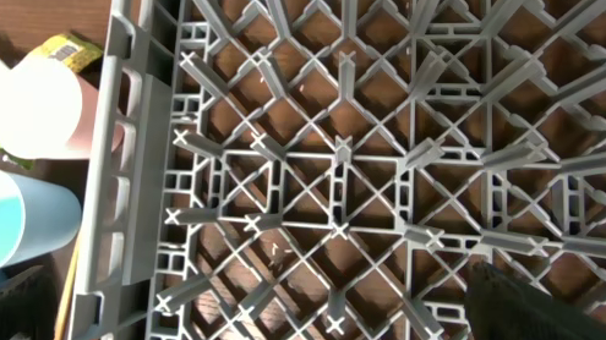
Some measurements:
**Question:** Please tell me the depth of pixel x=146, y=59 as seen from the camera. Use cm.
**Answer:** 29.6 cm

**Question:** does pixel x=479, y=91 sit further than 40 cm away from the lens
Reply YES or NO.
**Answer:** NO

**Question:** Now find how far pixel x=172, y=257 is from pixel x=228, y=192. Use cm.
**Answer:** 7.1 cm

